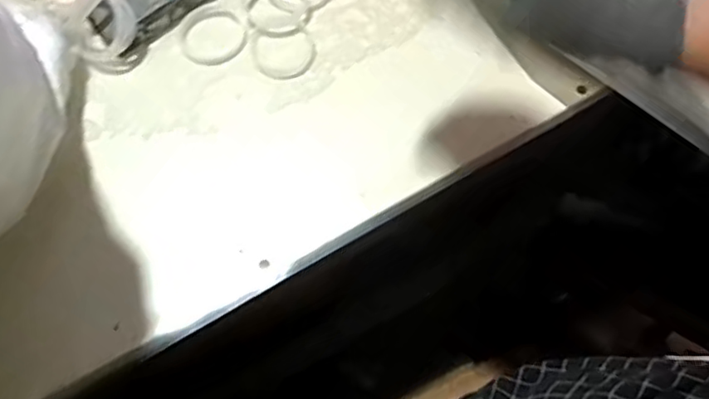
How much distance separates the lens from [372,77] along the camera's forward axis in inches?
22.16

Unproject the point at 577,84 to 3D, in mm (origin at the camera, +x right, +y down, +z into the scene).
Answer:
(190, -99, 564)

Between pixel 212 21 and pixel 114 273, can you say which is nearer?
pixel 114 273

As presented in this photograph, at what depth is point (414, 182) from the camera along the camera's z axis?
54.3 cm

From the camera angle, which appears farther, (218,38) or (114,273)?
(218,38)

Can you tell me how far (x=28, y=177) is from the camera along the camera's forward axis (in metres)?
0.483

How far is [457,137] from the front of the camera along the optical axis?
21.72 inches

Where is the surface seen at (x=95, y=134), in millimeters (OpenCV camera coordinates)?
(-225, -56, 557)

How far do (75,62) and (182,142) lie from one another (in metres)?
0.124

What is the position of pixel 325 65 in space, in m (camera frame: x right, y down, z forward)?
(-0.026, -0.120, 0.582)

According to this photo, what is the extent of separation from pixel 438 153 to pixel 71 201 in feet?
1.014

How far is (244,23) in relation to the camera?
0.597 m

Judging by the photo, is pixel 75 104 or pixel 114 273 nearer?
pixel 114 273

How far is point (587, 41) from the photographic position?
0.382m

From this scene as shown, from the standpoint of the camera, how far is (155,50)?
0.588 metres

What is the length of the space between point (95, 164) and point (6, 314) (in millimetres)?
138

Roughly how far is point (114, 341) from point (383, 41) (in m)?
0.338

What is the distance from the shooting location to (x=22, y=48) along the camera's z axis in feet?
1.629

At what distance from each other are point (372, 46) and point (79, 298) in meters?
0.326

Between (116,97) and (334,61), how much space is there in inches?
7.72

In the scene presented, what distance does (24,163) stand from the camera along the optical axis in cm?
47.5
